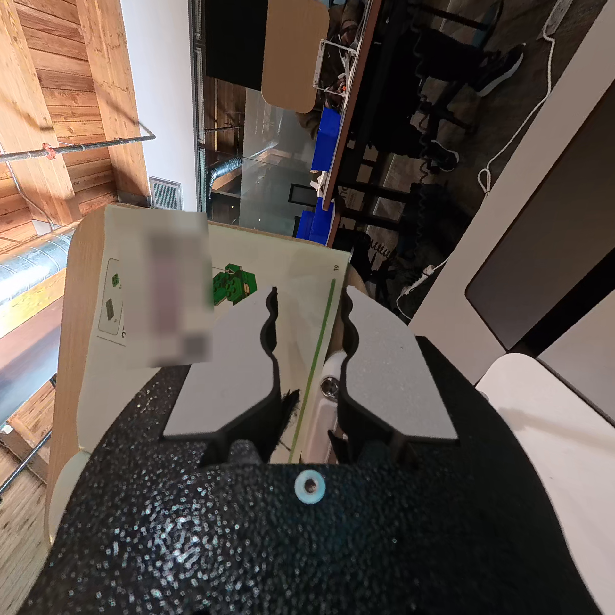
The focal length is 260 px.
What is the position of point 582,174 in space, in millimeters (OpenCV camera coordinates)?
(209, -101, 196)

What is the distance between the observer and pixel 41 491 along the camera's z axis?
10.597ft

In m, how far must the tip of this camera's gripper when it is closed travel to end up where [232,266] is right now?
0.06

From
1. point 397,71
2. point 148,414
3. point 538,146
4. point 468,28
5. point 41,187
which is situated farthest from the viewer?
point 41,187

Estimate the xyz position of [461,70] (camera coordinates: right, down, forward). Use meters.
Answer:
(0.836, -1.287, 1.404)

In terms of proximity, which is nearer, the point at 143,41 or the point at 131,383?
the point at 131,383

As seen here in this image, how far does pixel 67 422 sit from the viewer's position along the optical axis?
211mm

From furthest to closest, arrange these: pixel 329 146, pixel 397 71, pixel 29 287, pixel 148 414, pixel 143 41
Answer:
pixel 143 41 → pixel 29 287 → pixel 329 146 → pixel 397 71 → pixel 148 414

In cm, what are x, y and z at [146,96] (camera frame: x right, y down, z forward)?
(-180.7, -237.7, 290.3)

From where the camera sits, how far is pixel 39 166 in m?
2.18

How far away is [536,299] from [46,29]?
400.8cm

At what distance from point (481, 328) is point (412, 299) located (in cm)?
165.0

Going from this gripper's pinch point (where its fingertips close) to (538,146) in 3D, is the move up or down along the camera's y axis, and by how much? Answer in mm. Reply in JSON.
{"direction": "up", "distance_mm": 141}

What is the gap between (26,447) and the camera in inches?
104.20

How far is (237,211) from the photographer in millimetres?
3723

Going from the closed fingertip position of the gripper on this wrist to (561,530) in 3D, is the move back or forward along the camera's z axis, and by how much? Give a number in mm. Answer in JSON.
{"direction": "back", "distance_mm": 96}

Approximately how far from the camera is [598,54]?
0.672 feet

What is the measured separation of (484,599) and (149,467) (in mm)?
63

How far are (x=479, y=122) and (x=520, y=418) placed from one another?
2.05 meters

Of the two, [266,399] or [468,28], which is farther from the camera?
[468,28]

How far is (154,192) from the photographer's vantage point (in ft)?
11.45

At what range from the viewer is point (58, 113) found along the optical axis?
2.49 metres

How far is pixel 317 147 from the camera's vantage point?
1.38 metres

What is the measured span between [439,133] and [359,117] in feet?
4.06

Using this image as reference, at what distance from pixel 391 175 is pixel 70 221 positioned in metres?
3.44

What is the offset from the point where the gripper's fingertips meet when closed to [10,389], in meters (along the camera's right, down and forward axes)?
(-2.051, 0.576, 1.637)

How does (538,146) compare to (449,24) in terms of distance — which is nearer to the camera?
(538,146)
